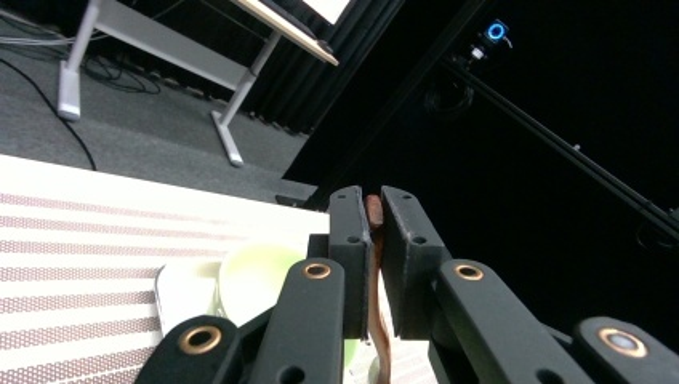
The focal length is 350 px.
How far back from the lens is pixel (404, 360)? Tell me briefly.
39.8 centimetres from the camera.
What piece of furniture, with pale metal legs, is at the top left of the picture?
A desk or table
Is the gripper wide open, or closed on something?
Closed on something
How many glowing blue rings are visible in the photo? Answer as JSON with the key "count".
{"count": 1}
